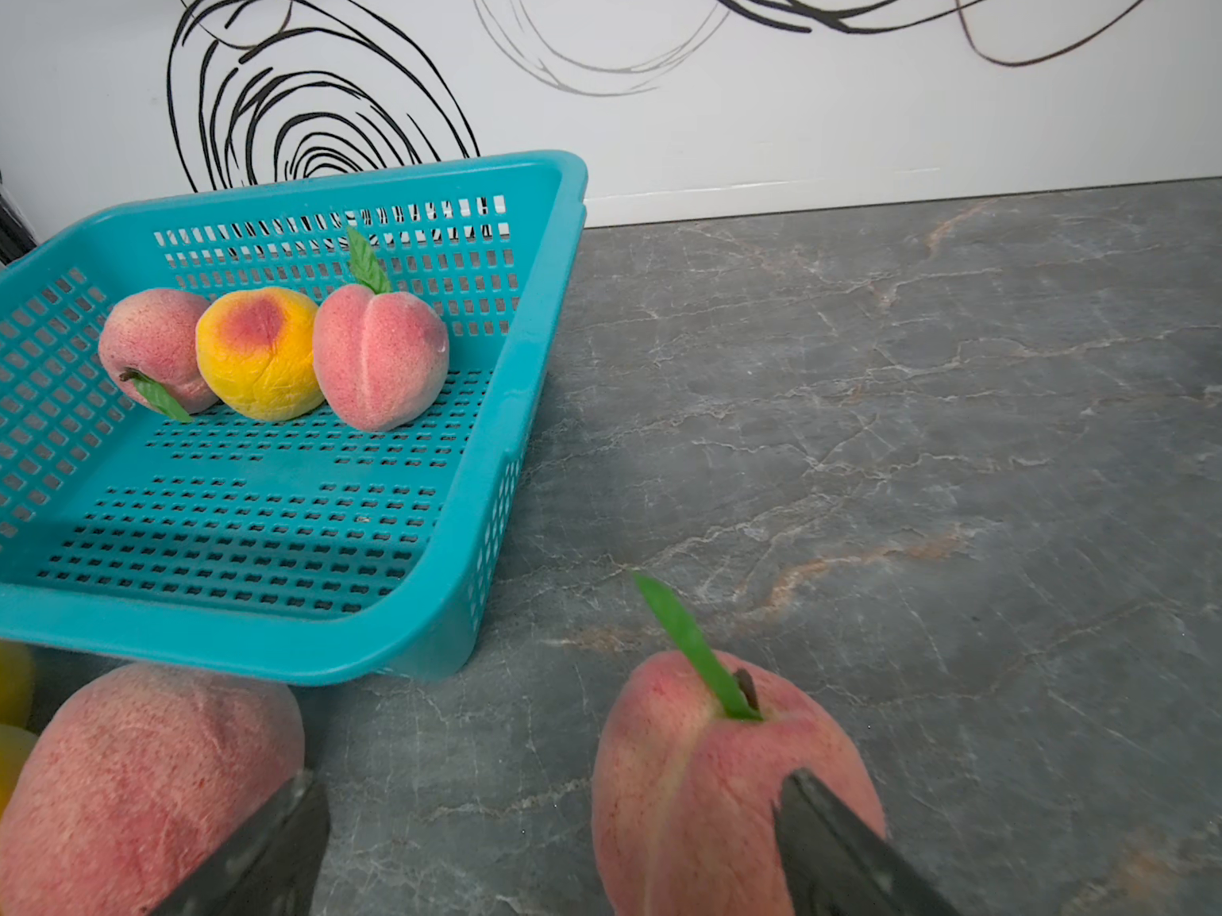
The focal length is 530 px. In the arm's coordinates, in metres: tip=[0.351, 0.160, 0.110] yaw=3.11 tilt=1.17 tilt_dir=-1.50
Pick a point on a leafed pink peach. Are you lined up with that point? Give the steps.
Leafed pink peach: pixel (699, 787)
Where the gripper would land if lowered straight down: (604, 797)
Error right in the picture ~ 0.024 m
Error up in the picture ~ 0.000 m
Picture right, in the arm's axes = (cos(yaw), sin(yaw)) = (cos(3.11), sin(3.11)) = (-1.000, 0.032)
Picture up, in the arm's axes = (-sin(yaw), cos(yaw)) = (-0.032, -1.000)
Move = error right * picture right + error up * picture up = 0.024 * (-1.000, 0.032) + 0.000 * (-0.032, -1.000) = (-0.024, 0.001) m
Target = tip + move = (0.351, 0.160) + (-0.024, 0.001) = (0.327, 0.161) m
Length of the move = sqrt((-0.024)**2 + 0.001**2) = 0.024 m
Lined up (within 0.02 m)? 0.024 >= 0.02, so no
